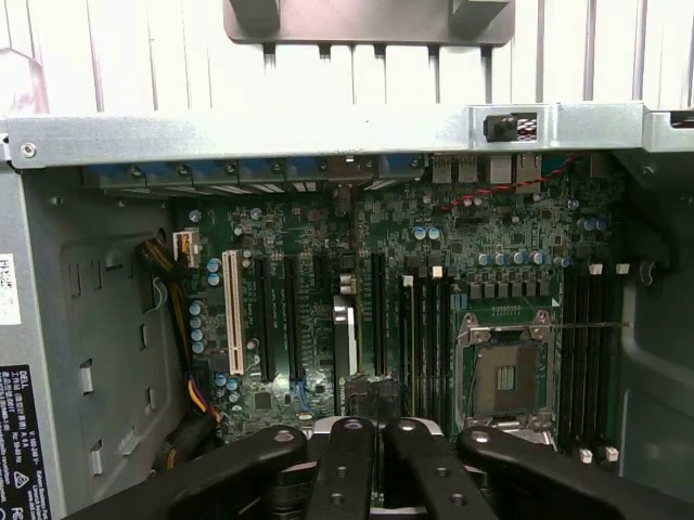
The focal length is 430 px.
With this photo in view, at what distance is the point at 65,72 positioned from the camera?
29.4 centimetres

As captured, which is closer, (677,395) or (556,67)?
(677,395)

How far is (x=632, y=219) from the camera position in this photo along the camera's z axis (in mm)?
308

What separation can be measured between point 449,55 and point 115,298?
0.275m

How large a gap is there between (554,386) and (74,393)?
315 mm

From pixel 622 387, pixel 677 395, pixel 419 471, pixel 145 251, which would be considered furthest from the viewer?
pixel 622 387

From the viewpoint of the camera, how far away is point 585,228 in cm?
30.6

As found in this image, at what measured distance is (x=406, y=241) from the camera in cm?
30.6

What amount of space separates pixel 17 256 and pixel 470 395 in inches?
11.39

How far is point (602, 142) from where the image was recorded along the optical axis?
0.155 m

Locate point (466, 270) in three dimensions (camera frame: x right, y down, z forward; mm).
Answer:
(88, 4, 311)

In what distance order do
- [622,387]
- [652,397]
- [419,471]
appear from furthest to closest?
[622,387] > [652,397] > [419,471]

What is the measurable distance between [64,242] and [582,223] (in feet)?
1.041

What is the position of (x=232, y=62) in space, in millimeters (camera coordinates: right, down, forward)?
(-81, -145, 302)

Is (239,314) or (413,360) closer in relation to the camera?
(239,314)

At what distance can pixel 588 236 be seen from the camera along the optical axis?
31.4cm

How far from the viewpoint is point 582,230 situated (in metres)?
0.310

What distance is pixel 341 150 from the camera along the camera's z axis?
149 millimetres

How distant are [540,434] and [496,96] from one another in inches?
10.13

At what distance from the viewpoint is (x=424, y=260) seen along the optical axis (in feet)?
1.008

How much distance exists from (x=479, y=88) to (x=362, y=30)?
0.095 metres

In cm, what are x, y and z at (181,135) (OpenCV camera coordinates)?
(-5.6, -4.4, 14.5)

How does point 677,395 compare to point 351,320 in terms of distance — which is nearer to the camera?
point 351,320
